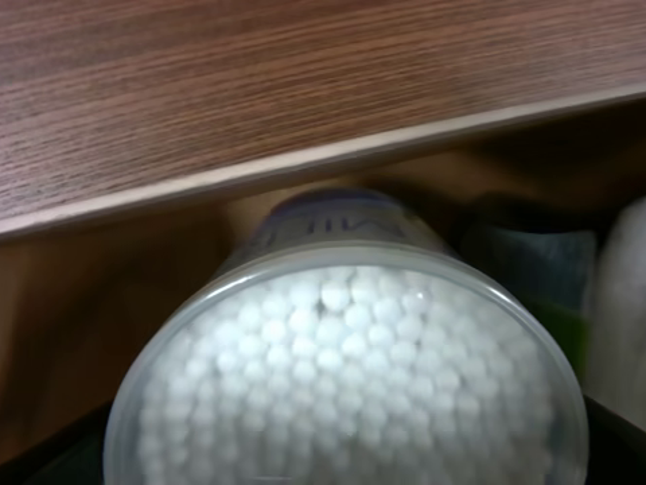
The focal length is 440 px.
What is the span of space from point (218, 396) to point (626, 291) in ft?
0.266

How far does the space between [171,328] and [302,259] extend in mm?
22

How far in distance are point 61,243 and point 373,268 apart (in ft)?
0.496

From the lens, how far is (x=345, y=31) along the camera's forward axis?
0.587 ft

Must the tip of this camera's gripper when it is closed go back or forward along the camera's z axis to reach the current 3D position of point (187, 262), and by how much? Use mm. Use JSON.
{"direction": "forward", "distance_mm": 84}

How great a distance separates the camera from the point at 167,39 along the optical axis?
0.572ft

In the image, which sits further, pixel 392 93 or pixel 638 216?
pixel 392 93

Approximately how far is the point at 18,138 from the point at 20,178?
1.5 cm

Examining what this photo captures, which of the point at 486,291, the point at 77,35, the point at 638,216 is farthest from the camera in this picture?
the point at 77,35

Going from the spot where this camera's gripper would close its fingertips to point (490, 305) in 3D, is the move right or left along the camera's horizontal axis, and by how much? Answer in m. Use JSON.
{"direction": "right", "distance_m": 0.020}

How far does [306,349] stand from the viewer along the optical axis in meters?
0.070

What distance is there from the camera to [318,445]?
75 mm

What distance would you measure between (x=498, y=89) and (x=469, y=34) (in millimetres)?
27

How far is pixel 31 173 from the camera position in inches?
6.91

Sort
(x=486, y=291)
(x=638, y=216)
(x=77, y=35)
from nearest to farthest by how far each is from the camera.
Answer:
1. (x=486, y=291)
2. (x=638, y=216)
3. (x=77, y=35)

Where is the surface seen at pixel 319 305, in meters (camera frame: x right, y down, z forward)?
(0.000, 0.010, 0.068)

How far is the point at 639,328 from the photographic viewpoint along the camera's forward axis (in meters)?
0.081

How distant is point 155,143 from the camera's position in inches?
7.00

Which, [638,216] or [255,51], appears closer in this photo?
[638,216]

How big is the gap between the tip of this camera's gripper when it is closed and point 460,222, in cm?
11.0

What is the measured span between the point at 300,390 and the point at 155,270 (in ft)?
0.408

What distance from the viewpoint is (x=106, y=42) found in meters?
0.173

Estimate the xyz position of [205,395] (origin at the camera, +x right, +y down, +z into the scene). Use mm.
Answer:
(-18, 24, 71)

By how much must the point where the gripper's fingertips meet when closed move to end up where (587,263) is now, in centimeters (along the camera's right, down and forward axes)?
(5.5, -2.9, 0.1)

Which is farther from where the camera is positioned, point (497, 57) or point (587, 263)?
point (497, 57)

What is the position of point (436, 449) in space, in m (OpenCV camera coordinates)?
(0.020, 0.037, 0.076)

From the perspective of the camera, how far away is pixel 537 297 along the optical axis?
0.114 m
